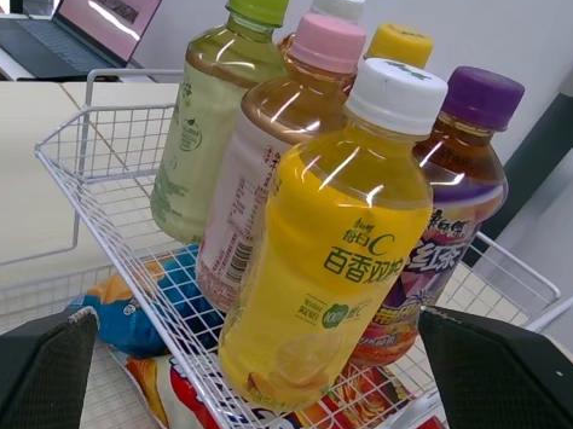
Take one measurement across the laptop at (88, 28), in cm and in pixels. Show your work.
Actual size ≈ 31.7 cm
Opposite edges: (1, 48), (155, 13)
Size in pixels = sqrt((155 - 1)^2 + (48 - 13)^2) = 158 px
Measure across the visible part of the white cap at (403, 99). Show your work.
Actual size ≈ 2.9 cm
Opposite edges: (355, 81), (438, 112)
Size in pixels = sqrt((438 - 355)^2 + (112 - 81)^2) = 89 px
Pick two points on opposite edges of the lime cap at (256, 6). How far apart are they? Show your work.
Actual size ≈ 3.0 cm
Opposite edges: (227, 6), (287, 6)
Size in pixels = 287 - 227 = 60 px
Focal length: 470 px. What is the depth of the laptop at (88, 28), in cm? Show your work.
Distance from the camera = focal length * actual size / size in pixels = 470 * 31.7 / 158 = 94.3 cm
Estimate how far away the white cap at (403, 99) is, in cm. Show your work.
Distance from the camera = focal length * actual size / size in pixels = 470 * 2.9 / 89 = 15.3 cm
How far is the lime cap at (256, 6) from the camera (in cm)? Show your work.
Distance from the camera = focal length * actual size / size in pixels = 470 * 3.0 / 60 = 23.5 cm
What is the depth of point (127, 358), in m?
0.341
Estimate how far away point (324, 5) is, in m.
0.272
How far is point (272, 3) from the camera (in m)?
0.236
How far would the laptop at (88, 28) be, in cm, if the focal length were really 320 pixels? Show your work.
Distance from the camera = focal length * actual size / size in pixels = 320 * 31.7 / 158 = 64.2 cm
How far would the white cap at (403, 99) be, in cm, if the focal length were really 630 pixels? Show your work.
Distance from the camera = focal length * actual size / size in pixels = 630 * 2.9 / 89 = 20.5 cm
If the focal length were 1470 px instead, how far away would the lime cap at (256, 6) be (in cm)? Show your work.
Distance from the camera = focal length * actual size / size in pixels = 1470 * 3.0 / 60 = 73.5 cm
